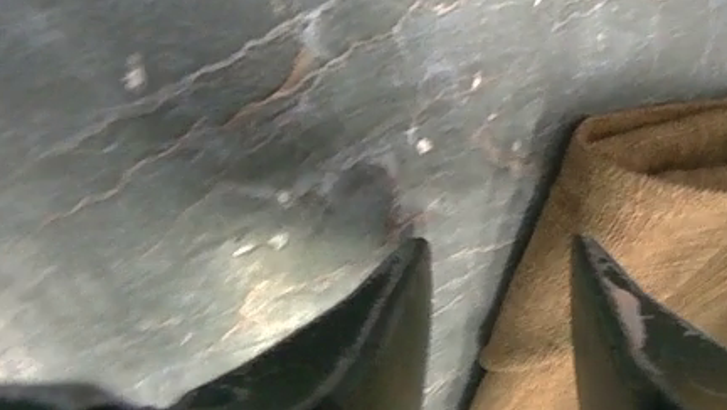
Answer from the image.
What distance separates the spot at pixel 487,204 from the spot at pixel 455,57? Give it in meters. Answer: Roughly 0.042 meters.
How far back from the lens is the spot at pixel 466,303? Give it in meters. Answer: I'd say 0.180 meters.
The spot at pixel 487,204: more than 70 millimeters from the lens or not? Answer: yes
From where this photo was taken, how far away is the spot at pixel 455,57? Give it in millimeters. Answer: Looks like 126 millimeters.
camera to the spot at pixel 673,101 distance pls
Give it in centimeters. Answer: Roughly 16.4 centimeters from the viewpoint.
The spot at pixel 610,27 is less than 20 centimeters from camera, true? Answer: yes
